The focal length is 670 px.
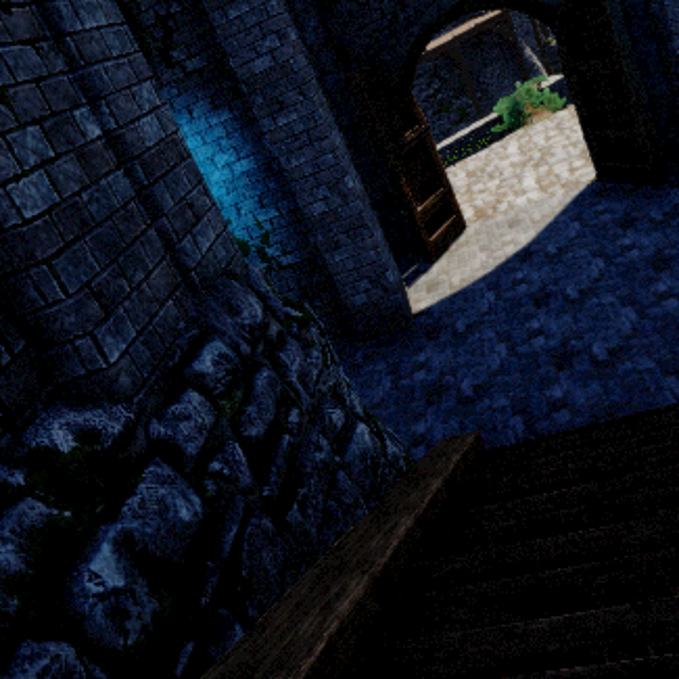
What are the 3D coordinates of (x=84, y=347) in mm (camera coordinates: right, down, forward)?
(-1142, 27, 2956)

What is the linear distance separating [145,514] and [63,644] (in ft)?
1.85

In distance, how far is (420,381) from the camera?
8549 mm

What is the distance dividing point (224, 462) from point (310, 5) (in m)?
9.37

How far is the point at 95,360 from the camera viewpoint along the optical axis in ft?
9.78

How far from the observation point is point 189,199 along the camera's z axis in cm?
417

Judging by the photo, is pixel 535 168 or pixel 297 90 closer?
pixel 297 90

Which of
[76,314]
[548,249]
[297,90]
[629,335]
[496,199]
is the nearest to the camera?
[76,314]

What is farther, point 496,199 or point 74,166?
point 496,199

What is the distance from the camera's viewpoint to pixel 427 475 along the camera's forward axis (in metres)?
4.66

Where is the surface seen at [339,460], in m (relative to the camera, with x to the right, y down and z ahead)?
(-0.01, 0.74, 4.42)

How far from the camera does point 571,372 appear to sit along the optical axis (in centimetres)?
749

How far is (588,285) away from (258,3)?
558 centimetres

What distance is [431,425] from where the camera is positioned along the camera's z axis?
7703 millimetres

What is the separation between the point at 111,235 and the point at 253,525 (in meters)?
1.56

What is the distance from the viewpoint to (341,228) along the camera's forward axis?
9236 millimetres

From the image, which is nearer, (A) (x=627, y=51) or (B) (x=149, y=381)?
(B) (x=149, y=381)

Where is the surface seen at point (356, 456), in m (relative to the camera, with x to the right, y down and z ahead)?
(0.10, 0.74, 4.57)

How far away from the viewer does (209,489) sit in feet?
10.1

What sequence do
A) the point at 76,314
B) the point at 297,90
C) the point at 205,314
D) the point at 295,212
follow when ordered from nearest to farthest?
the point at 76,314 → the point at 205,314 → the point at 297,90 → the point at 295,212

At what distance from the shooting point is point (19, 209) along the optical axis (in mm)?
2686

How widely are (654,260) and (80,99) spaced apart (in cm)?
766

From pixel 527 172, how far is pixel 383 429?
999 centimetres
